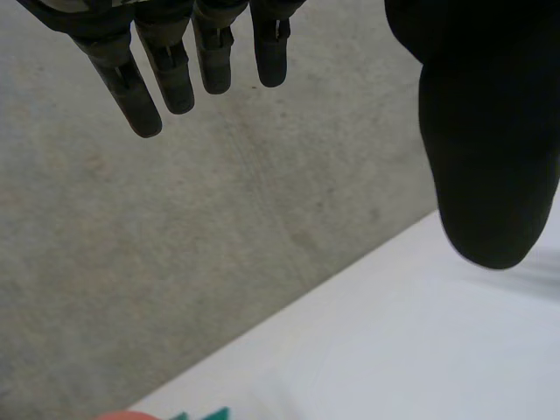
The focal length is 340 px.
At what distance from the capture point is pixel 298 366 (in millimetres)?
487

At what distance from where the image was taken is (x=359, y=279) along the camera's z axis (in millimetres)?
665

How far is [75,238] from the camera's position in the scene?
583mm

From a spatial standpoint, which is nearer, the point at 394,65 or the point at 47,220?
the point at 47,220

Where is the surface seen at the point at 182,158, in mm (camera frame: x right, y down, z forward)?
(-183, -101, 639)

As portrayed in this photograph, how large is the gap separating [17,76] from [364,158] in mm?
657

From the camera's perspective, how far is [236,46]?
2.195 ft

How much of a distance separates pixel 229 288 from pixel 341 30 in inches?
23.55

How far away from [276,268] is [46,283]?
0.406 m

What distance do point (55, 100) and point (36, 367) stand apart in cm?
44.7

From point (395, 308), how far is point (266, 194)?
32.5 centimetres

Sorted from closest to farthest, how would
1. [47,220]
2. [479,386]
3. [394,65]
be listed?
1. [479,386]
2. [47,220]
3. [394,65]

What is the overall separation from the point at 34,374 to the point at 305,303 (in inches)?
18.92

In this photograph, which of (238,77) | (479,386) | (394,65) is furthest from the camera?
(394,65)

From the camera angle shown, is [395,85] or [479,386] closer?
[479,386]

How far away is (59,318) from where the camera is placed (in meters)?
0.577

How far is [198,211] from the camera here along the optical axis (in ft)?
2.132

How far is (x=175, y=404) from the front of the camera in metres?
0.547

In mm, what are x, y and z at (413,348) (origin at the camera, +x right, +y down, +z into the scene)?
(160, 164, 412)

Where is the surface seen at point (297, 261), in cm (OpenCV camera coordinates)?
(3.5, 10.1, 71.8)

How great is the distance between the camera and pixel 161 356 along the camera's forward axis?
632mm

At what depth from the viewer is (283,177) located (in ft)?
2.312
